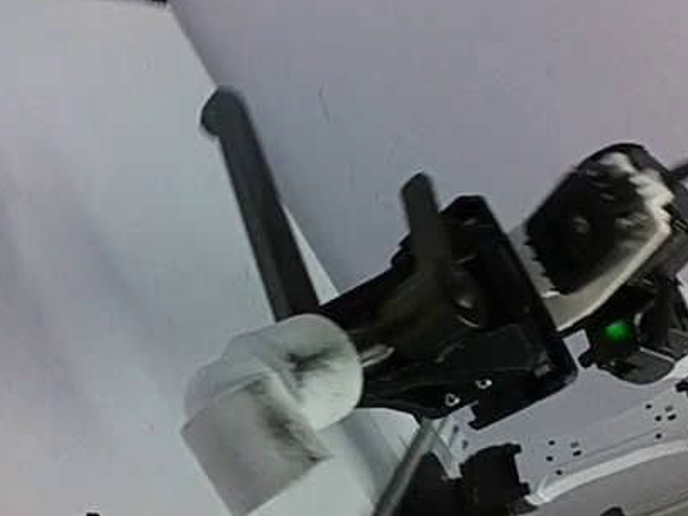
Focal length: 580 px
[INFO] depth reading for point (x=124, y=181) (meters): 0.536
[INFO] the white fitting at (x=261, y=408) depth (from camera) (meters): 0.163
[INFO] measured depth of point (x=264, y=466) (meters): 0.160
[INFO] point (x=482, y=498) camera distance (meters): 0.557
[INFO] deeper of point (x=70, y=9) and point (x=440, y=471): point (x=440, y=471)
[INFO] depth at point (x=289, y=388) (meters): 0.170
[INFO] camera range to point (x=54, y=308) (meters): 0.407
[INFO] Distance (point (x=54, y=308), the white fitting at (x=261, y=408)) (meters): 0.315
